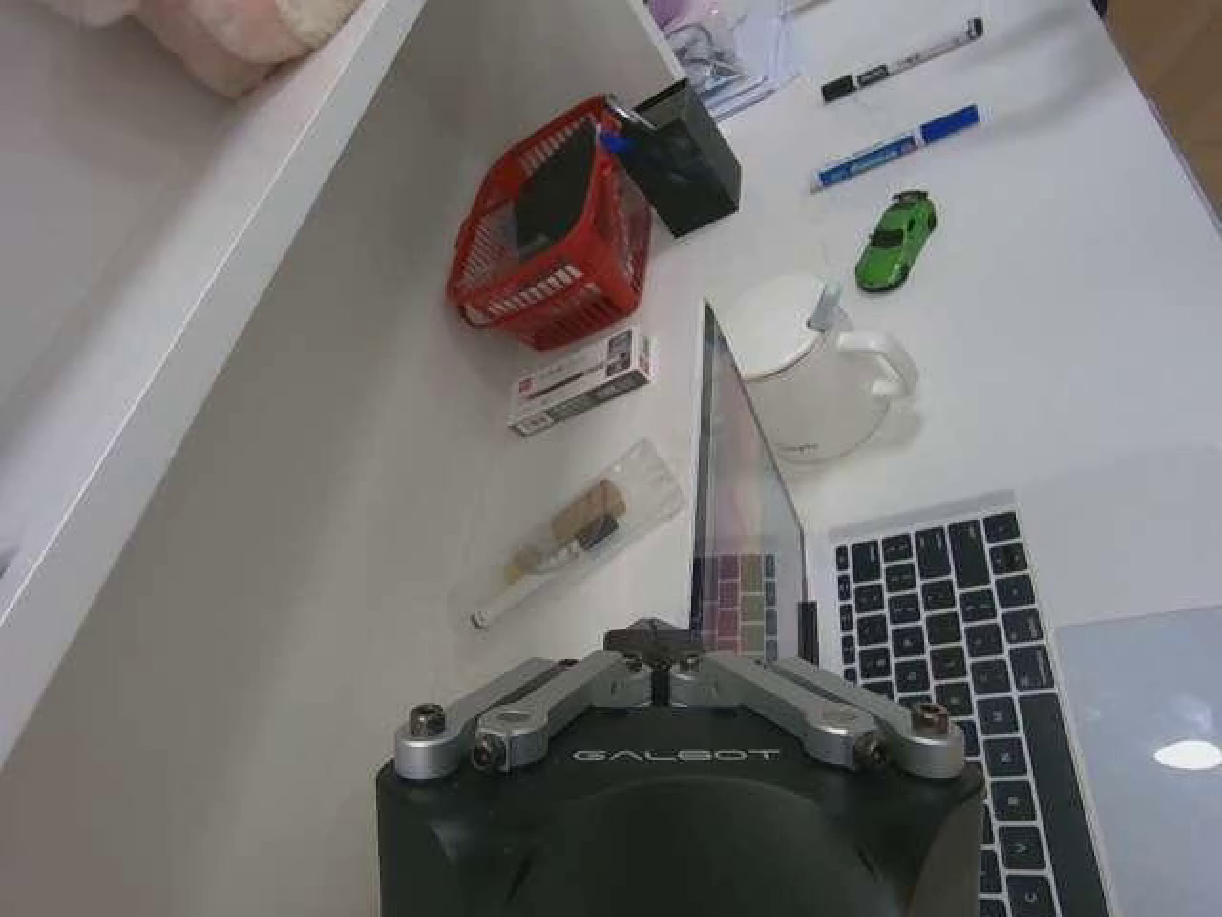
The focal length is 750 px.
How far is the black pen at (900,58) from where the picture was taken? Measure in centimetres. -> about 70 cm
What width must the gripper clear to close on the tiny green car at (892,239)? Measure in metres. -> about 0.04 m
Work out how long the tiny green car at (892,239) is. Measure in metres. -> about 0.08 m
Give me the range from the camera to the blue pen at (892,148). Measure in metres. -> about 0.62 m
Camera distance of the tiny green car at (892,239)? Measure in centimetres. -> about 55 cm
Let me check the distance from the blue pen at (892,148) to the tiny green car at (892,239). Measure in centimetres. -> about 13 cm
